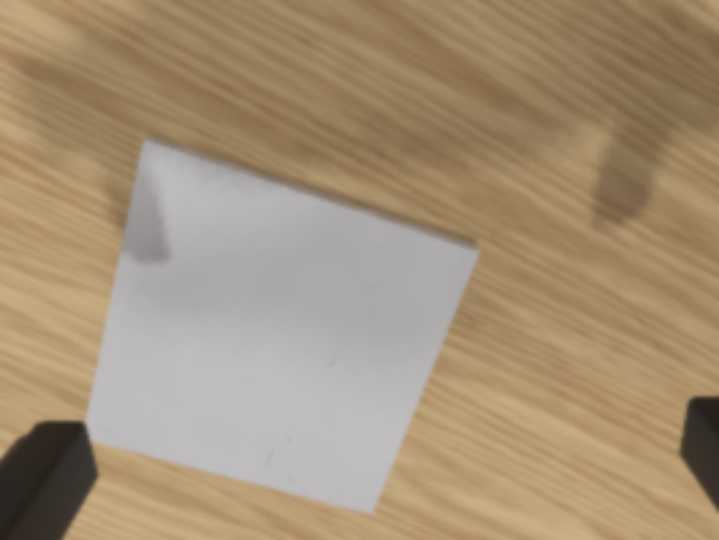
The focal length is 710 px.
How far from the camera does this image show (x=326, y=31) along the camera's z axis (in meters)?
0.171

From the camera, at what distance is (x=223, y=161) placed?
0.179 metres

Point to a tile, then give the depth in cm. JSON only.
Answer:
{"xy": [269, 329], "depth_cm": 18.7}

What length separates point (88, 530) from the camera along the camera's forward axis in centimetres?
21.4

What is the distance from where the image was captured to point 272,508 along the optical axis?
0.212 meters

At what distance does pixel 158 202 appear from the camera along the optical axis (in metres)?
0.177

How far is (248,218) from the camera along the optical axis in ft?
0.585

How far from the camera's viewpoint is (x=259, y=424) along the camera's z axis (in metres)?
0.196

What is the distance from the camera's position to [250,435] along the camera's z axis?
197 millimetres
